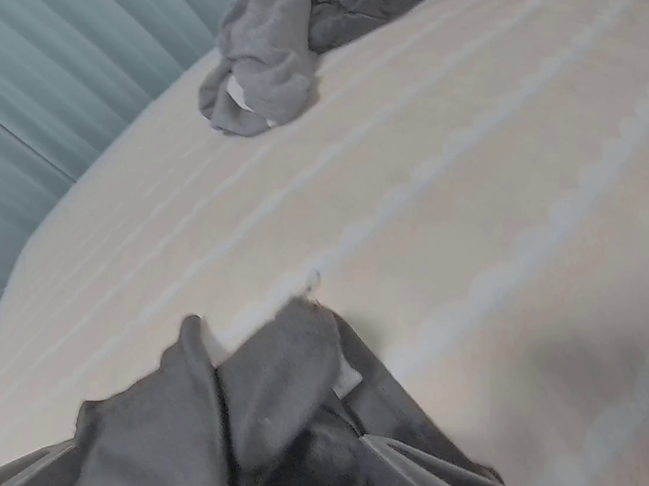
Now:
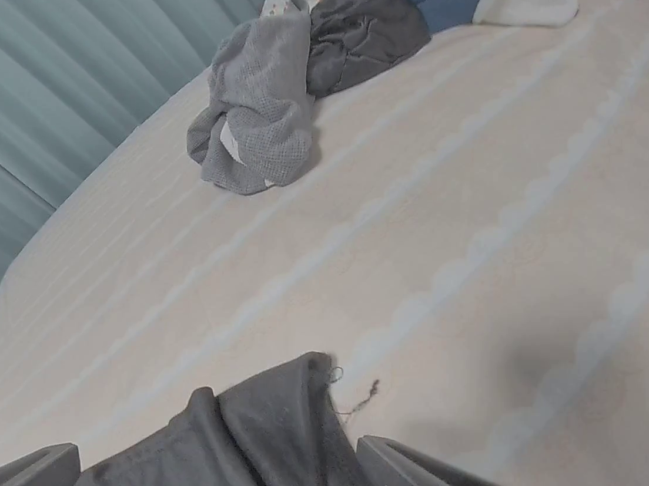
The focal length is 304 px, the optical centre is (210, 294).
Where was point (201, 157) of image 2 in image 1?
[210, 112]
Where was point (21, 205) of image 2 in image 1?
[42, 180]
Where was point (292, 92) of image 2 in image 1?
[292, 44]
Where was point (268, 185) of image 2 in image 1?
[270, 125]
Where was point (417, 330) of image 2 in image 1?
[398, 211]
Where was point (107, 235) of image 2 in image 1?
[123, 193]
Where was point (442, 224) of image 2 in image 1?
[421, 132]
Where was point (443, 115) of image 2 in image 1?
[427, 55]
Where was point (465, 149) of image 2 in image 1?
[445, 77]
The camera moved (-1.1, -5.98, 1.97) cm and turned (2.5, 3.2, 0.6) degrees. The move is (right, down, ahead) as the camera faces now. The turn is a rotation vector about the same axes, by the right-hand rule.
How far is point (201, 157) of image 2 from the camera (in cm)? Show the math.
In image 1: (210, 112)
Lens distortion: too large to triangulate
Depth by eye ≈ 40.9 cm
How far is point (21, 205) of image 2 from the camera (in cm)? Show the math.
In image 1: (42, 180)
Lens distortion: too large to triangulate
Depth by eye ≈ 134.4 cm
